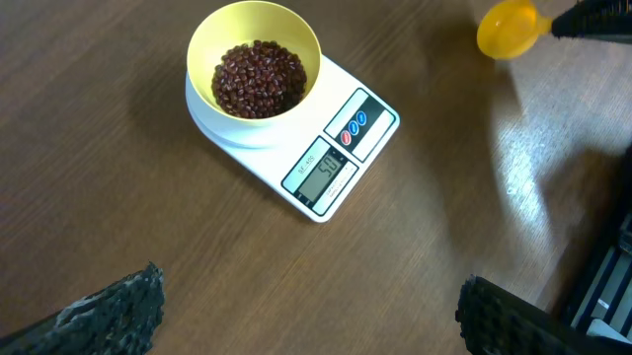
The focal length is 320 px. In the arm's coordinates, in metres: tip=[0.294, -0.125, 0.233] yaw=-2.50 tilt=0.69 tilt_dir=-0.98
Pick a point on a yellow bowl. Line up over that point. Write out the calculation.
Yellow bowl: at (247, 21)
Going straight down, the gripper lands at: (304, 265)
Gap right in the image ≈ -0.061 m
Gap up in the image ≈ 0.234 m
Image right, in the arm's axes = (cos(yaw), sin(yaw)) = (cos(-2.50), sin(-2.50)) = (-0.801, -0.598)
Image up, in the arm's axes = (-sin(yaw), cos(yaw)) = (0.598, -0.801)
Move = gap right × image right + gap up × image up = -0.061 × (-0.801, -0.598) + 0.234 × (0.598, -0.801) = (0.189, -0.151) m
Goal = tip + move = (0.294, -0.125) + (0.189, -0.151) = (0.483, -0.276) m
Length of the move = √(0.189² + (-0.151)²) = 0.242 m
Lined up before moving (within 0.02 m)? 0.242 ≥ 0.02, so no
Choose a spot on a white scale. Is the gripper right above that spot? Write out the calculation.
White scale: at (310, 154)
Going straight down, the gripper lands at: (304, 265)
Gap right in the image ≈ 0.004 m
Gap up in the image ≈ 0.113 m
Image right, in the arm's axes = (cos(yaw), sin(yaw)) = (cos(-2.50), sin(-2.50)) = (-0.801, -0.598)
Image up, in the arm's axes = (-sin(yaw), cos(yaw)) = (0.598, -0.801)
Move = gap right × image right + gap up × image up = 0.004 × (-0.801, -0.598) + 0.113 × (0.598, -0.801) = (0.064, -0.093) m
Goal = tip + move = (0.294, -0.125) + (0.064, -0.093) = (0.358, -0.218) m
Length of the move = √(0.064² + (-0.093)²) = 0.113 m
Lined up (within 0.02 m)? 0.113 ≥ 0.02, so no
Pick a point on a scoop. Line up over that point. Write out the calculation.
Scoop: at (512, 26)
Going straight down, the gripper lands at: (304, 265)
Gap right in the image ≈ 0.225 m
Gap up in the image ≈ 0.258 m
Image right, in the arm's axes = (cos(yaw), sin(yaw)) = (cos(-2.50), sin(-2.50)) = (-0.801, -0.598)
Image up, in the arm's axes = (-sin(yaw), cos(yaw)) = (0.598, -0.801)
Move = gap right × image right + gap up × image up = 0.225 × (-0.801, -0.598) + 0.258 × (0.598, -0.801) = (-0.026, -0.341) m
Goal = tip + move = (0.294, -0.125) + (-0.026, -0.341) = (0.268, -0.466) m
Length of the move = √((-0.026)² + (-0.341)²) = 0.342 m
Lined up before moving (within 0.02 m)? 0.342 ≥ 0.02, so no
